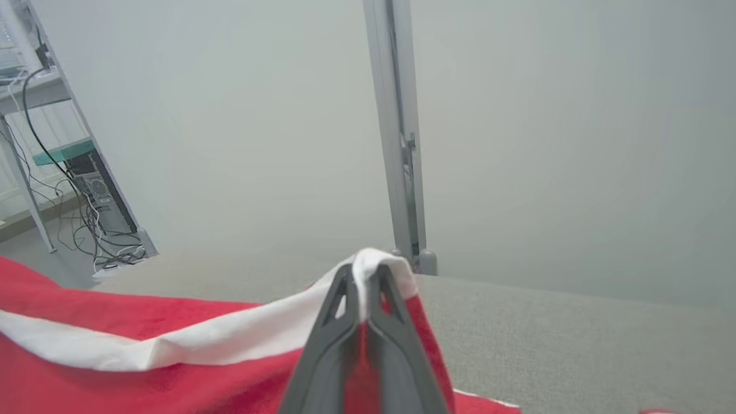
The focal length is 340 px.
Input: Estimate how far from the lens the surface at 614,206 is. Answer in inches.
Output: ~21.0 in.
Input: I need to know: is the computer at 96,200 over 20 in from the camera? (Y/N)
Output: Y.
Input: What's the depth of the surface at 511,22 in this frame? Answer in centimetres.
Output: ~49.2 cm.
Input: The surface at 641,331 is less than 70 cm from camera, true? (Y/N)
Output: Y.
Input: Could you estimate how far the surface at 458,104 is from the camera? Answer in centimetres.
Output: ~57.7 cm.
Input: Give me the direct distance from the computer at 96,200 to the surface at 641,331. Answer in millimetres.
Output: ~1679 mm.
